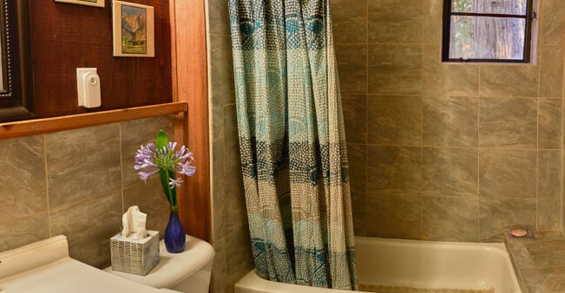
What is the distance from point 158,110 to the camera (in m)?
2.00

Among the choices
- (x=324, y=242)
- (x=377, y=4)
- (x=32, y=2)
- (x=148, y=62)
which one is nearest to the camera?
(x=32, y=2)

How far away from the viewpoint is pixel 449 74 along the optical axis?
2902 mm

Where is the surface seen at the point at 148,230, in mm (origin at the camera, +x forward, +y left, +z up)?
(2001, 519, -324)

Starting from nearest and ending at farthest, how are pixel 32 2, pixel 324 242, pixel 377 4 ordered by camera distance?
pixel 32 2, pixel 324 242, pixel 377 4

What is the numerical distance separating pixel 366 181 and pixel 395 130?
36cm

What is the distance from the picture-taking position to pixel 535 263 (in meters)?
2.48

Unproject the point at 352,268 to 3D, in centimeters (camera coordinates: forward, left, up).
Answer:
(243, -33, -57)

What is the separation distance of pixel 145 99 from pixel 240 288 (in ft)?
3.25

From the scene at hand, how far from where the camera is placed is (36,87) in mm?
1557

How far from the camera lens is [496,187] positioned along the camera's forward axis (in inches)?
116

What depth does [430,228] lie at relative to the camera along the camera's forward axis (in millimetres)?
3065

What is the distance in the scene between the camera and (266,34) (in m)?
2.22

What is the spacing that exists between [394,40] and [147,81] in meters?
1.54

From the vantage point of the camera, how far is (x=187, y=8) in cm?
208

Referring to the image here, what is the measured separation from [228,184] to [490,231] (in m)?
1.64

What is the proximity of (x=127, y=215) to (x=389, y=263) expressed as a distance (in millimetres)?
1839

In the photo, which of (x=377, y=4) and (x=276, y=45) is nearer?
(x=276, y=45)

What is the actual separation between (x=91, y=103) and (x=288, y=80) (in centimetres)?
88

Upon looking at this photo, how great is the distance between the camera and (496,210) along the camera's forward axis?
2.96 metres

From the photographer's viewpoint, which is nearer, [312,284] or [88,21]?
[88,21]

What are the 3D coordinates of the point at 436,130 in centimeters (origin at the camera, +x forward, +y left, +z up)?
(297, -89, 9)

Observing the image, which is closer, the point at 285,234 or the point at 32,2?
the point at 32,2
